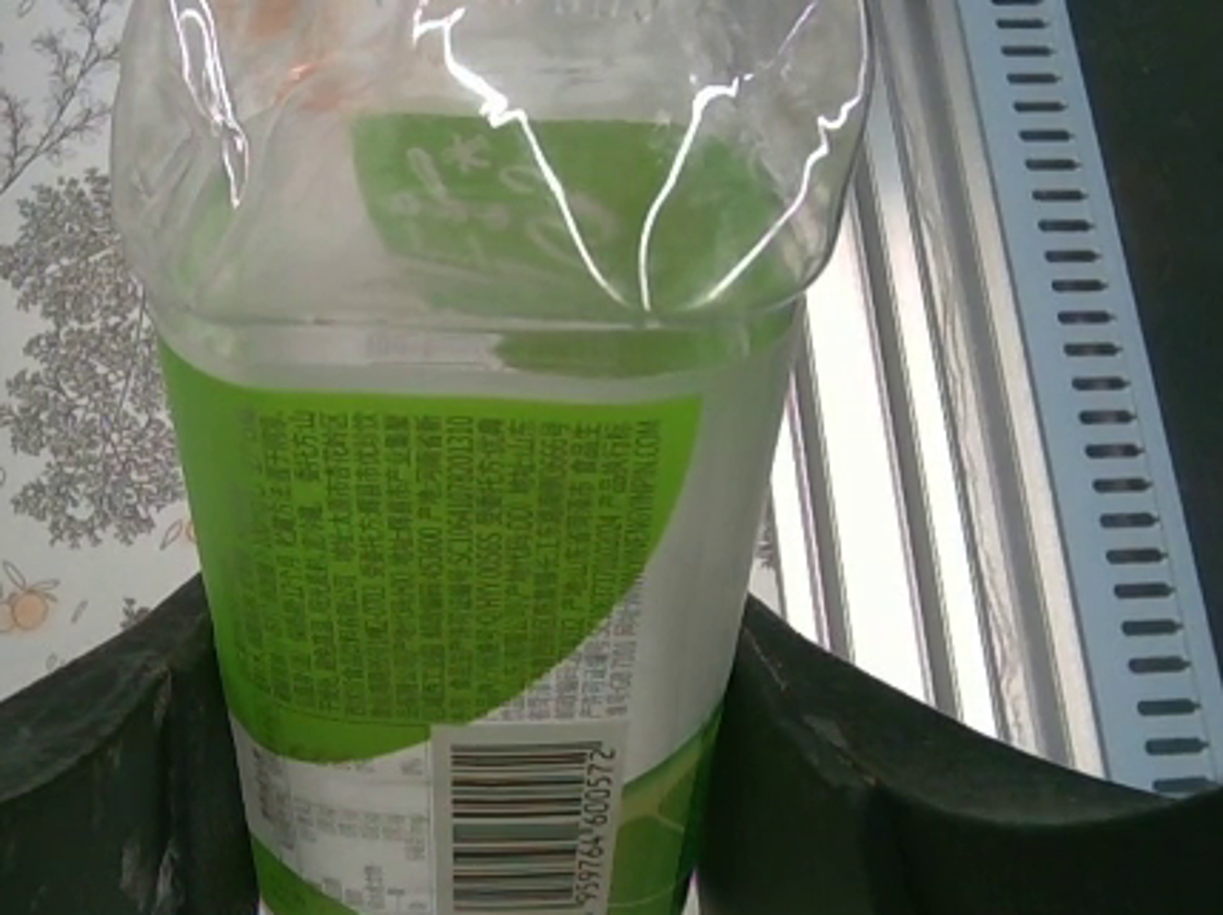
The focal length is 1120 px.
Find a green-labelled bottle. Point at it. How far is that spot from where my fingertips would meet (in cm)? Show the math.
Where the fingertips would meet: pixel (474, 571), depth ≈ 14.9 cm
Green-labelled bottle: pixel (477, 312), depth ≈ 7.4 cm
Forward = object depth - fingertip depth = 7.4 - 14.9 = -7.5 cm
Right of the fingertips ≈ 0.0 cm
Down from the fingertips ≈ -2.7 cm
Total distance = √(forward² + right² + down²) = √((-7.5)² + 0.0² + (-2.7)²) = 8.0 cm
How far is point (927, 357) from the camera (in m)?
0.352
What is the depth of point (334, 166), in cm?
7.4
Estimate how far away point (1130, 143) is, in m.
0.378
